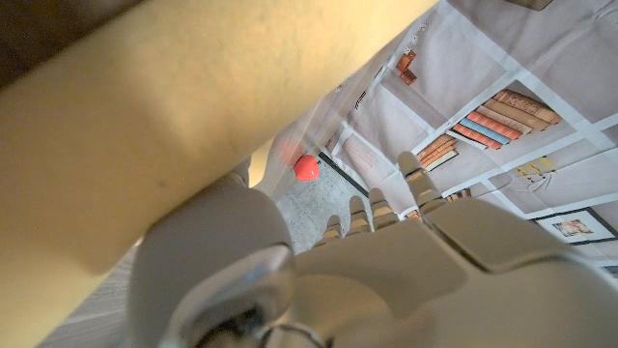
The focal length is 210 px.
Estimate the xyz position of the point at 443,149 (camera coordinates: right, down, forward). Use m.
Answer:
(0.372, -0.074, 0.574)

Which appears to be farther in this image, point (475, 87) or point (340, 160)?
point (340, 160)

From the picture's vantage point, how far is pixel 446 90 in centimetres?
48.4

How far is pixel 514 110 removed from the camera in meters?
0.432

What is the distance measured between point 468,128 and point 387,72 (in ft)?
0.738

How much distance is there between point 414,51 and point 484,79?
14.6 cm

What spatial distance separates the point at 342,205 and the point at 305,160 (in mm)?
558

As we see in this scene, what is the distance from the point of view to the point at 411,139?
2.022 feet

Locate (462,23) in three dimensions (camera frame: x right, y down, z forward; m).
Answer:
(0.294, -0.267, 0.402)

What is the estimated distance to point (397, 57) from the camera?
0.506m

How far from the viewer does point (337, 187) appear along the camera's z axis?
3.351 feet

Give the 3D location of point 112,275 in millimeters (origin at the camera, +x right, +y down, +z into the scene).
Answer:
(-127, 59, 142)

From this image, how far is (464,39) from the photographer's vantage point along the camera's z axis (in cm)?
41.3

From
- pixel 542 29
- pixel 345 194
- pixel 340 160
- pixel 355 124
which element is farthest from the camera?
pixel 345 194

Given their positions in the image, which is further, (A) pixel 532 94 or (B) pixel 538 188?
(B) pixel 538 188

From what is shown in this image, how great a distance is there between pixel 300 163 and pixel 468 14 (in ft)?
1.326

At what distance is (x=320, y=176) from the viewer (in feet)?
3.329

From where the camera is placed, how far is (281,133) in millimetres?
235

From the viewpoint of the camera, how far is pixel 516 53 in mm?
381

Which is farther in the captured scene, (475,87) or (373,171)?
(373,171)

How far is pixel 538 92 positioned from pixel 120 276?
64.3cm

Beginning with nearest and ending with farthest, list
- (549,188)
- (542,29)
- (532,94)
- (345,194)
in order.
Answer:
(542,29) → (532,94) → (549,188) → (345,194)

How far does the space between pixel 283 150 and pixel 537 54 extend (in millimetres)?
459
